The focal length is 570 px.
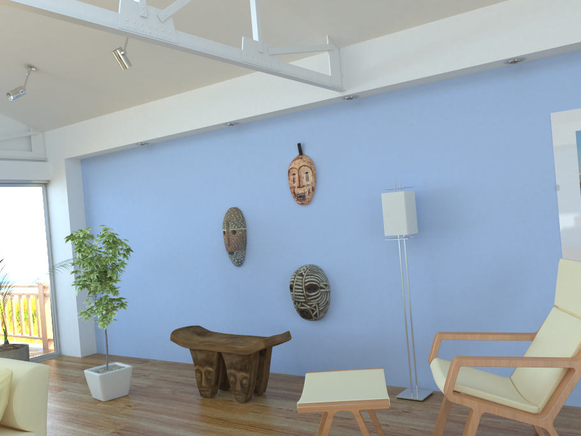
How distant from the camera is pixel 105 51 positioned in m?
4.69

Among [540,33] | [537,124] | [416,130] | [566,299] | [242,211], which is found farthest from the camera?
[242,211]

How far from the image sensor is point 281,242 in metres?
4.84

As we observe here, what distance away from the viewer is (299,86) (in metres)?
4.42

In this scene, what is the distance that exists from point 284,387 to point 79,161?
3.65 meters

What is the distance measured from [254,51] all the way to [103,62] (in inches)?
80.8

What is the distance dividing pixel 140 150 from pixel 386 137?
9.17ft

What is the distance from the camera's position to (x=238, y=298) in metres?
5.16

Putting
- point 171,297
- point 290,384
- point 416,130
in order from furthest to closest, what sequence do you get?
point 171,297 → point 290,384 → point 416,130

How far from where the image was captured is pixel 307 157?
182 inches

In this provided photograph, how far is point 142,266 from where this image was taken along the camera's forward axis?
19.5 ft

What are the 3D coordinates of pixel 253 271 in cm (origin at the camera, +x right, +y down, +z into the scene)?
(-33, 47, 505)

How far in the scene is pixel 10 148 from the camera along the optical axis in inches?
246

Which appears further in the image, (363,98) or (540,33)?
(363,98)

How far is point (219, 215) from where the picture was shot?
525cm

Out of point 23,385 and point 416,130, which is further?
point 416,130

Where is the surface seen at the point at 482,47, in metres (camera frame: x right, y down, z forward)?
(1.21, -1.08, 3.57)

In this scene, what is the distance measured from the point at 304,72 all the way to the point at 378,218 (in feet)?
4.04

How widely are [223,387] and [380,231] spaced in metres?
1.76

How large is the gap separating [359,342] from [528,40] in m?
2.46

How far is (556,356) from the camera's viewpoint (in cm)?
277

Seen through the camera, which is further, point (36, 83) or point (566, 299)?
point (36, 83)

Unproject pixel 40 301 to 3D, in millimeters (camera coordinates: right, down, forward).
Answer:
(-2808, 935, 6430)
